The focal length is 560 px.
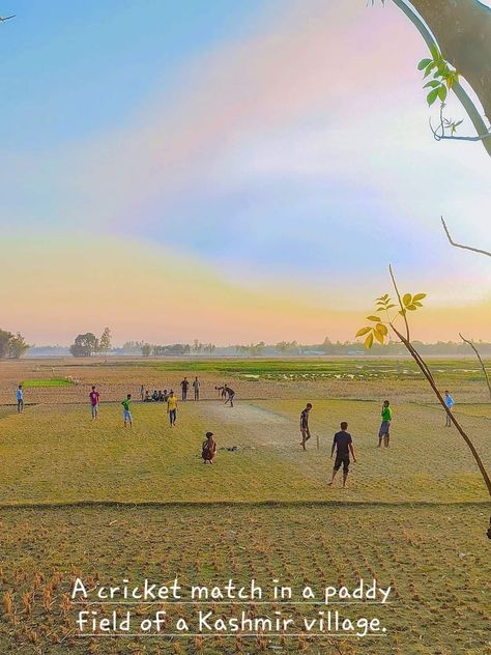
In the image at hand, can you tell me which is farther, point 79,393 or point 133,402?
point 79,393

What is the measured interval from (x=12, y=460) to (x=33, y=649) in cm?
1329

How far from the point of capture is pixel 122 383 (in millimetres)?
65312

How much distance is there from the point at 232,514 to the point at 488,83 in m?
11.6

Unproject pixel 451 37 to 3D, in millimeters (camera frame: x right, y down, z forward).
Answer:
(770, -1084, 2100)

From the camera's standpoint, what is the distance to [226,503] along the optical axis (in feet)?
43.3

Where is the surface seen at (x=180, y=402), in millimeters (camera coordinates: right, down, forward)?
(-4703, 5456, 40719)

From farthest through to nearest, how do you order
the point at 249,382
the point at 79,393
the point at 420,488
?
1. the point at 249,382
2. the point at 79,393
3. the point at 420,488

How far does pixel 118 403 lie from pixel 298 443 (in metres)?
21.8

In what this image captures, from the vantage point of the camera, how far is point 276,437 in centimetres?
2370

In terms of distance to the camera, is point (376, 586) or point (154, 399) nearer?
point (376, 586)

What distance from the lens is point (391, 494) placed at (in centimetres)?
1410

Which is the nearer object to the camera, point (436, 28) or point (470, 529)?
point (436, 28)

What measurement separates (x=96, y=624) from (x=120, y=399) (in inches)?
1537

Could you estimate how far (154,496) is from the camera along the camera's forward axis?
45.6ft

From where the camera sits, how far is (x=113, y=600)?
26.2 feet

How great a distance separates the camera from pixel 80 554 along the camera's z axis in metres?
9.84

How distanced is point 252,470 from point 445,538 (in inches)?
284

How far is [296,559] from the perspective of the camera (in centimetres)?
960

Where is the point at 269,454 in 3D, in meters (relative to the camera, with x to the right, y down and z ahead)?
(0.85, 4.46, 19.69)

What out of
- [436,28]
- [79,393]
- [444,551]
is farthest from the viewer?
[79,393]

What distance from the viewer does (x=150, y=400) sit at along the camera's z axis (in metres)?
41.9

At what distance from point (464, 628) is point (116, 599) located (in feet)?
15.6
